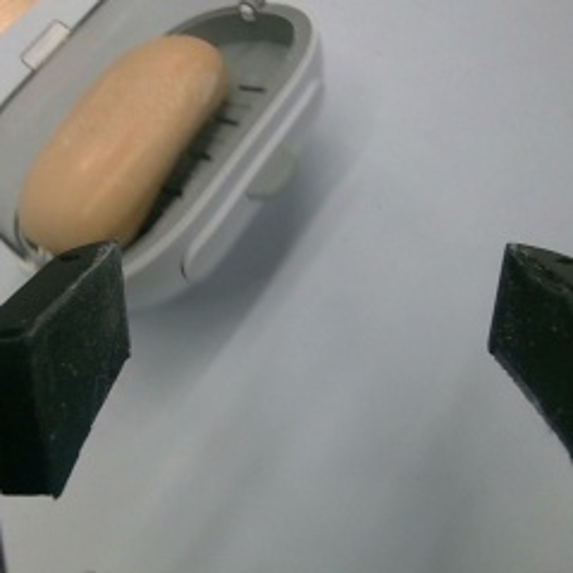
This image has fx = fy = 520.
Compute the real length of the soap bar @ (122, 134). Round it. 0.09 metres.
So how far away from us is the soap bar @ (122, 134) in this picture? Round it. 0.16 metres.
